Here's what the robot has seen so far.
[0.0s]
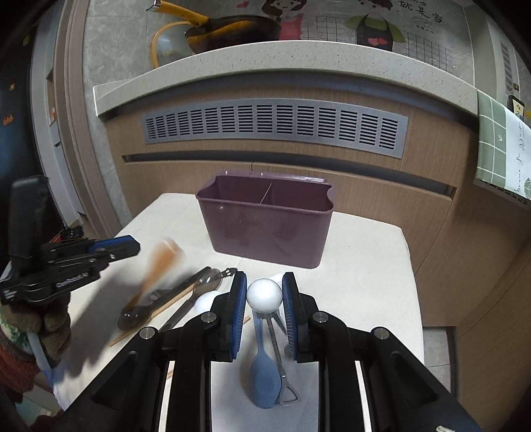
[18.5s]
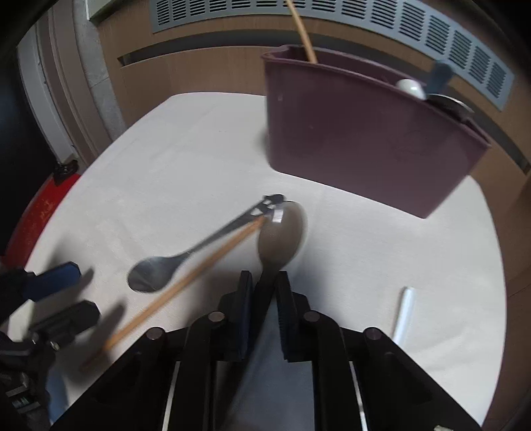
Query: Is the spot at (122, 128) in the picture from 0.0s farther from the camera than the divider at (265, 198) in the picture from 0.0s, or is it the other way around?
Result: I'd go with the spot at (122, 128) in the picture from 0.0s.
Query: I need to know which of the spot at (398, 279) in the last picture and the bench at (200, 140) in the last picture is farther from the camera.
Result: the bench at (200, 140) in the last picture
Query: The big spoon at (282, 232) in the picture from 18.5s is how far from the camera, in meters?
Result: The big spoon at (282, 232) in the picture from 18.5s sits about 0.147 m away.
